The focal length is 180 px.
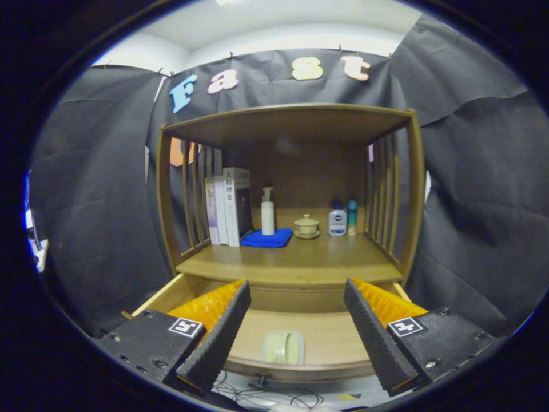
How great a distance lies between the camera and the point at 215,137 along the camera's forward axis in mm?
506

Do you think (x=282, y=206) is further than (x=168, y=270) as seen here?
No

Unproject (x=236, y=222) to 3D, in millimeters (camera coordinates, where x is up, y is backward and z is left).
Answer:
(-58, -558, 118)

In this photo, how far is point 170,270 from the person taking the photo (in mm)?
1234

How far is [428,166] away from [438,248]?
0.49 metres

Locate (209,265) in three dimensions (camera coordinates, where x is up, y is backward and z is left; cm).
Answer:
(-16.4, -41.2, 16.6)

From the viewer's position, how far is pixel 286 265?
406 millimetres

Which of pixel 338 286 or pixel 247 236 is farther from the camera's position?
pixel 247 236

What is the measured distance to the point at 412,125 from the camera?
258 mm

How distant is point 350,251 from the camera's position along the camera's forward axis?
0.46 metres

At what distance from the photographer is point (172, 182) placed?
1.15m

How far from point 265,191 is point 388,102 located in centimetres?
108.4

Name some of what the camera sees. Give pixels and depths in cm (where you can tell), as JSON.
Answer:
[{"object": "countertop", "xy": [295, 264], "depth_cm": 40.8}, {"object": "blue cloth", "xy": [268, 238], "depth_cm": 58.2}, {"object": "drawer", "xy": [324, 343]}]

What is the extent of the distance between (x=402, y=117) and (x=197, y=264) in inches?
24.40

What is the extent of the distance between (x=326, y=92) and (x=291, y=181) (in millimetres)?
855

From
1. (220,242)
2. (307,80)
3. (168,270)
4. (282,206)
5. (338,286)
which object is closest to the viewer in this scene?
(338,286)

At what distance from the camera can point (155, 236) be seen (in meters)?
1.20

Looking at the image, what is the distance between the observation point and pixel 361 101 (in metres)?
0.92
